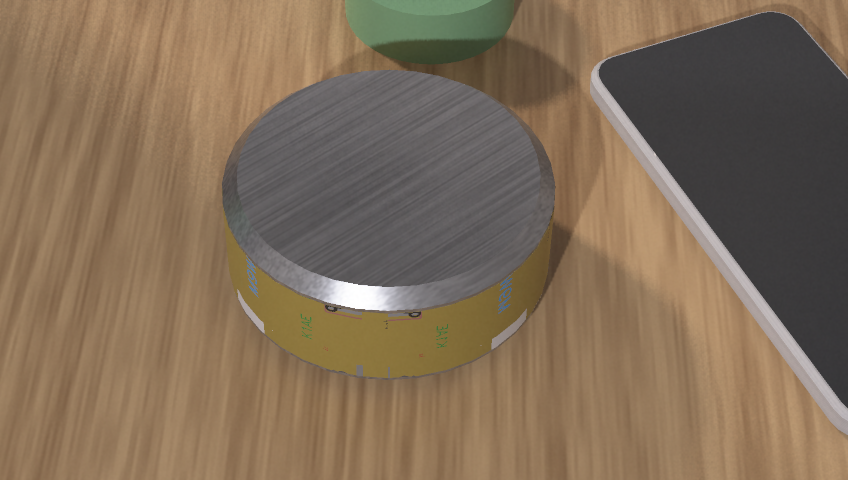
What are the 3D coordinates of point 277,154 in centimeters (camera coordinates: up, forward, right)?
(2.2, 44.7, -3.7)

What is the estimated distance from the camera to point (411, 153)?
44.8 centimetres

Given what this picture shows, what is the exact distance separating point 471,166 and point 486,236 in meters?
0.024

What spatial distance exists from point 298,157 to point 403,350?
0.190 feet

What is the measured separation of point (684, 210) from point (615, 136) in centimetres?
3.8

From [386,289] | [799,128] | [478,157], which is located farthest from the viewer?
[799,128]

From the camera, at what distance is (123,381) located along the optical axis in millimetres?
442

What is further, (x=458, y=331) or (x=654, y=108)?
(x=654, y=108)

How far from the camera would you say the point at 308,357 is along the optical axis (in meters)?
0.439

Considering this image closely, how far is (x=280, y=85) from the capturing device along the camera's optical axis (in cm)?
51.6

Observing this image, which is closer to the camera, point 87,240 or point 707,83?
point 87,240

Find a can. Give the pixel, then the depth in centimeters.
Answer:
(388, 223), 43.2 centimeters

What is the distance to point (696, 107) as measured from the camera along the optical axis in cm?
50.1

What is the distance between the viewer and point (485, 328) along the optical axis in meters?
0.435

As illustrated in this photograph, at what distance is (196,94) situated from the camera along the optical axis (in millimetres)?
513

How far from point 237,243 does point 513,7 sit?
0.144 meters

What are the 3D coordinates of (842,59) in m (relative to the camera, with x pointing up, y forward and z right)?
(0.054, 0.528, 0.126)

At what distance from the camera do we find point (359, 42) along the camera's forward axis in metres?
0.530
